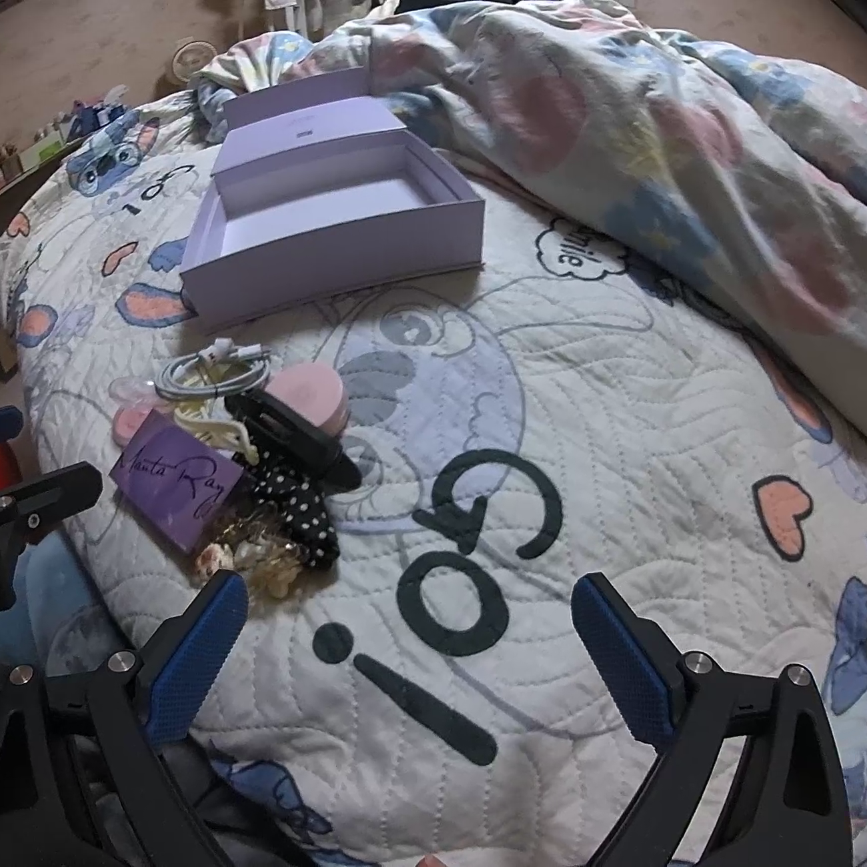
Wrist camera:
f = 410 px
grip width for the black hair clip seen at [278, 429]: 2.2 centimetres
closer to camera (the black hair clip seen at [278, 429] vs the lilac box seen at [323, 200]): the black hair clip
